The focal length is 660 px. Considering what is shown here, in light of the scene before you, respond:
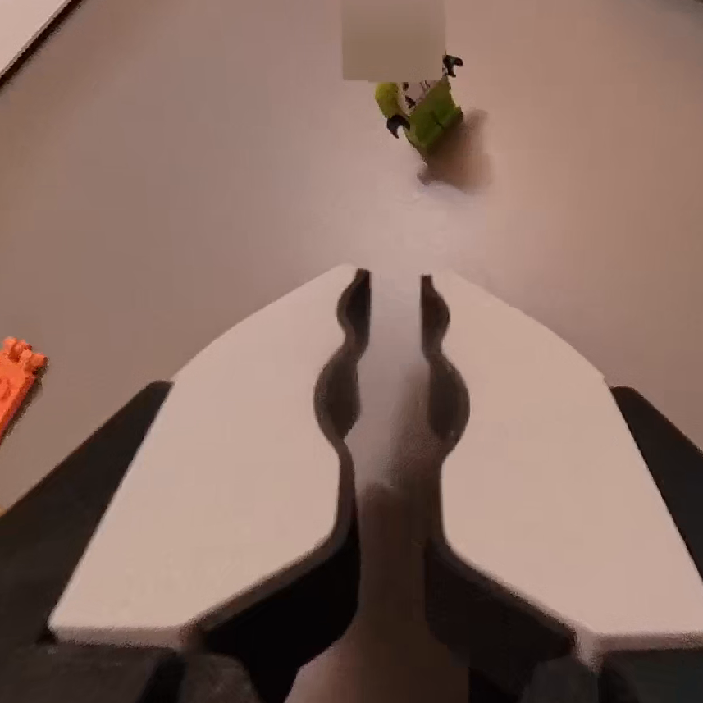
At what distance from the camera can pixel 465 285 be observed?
0.12 metres

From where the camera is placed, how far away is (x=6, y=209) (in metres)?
0.23

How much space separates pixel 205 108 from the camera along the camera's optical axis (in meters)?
0.21

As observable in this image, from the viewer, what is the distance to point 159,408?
92 mm

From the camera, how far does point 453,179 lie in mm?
174

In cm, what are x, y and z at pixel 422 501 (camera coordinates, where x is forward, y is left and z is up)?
(15.5, -1.7, -3.5)

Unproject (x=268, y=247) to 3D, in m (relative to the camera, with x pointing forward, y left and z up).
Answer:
(0.188, 0.023, 0.030)

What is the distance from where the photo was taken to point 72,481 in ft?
0.27

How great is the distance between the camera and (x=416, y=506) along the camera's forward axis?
15.5 cm

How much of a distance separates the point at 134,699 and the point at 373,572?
0.328ft

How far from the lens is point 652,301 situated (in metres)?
0.15

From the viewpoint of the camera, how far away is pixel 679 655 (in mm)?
61

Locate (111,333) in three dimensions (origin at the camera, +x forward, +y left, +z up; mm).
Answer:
(199, 69, 6)
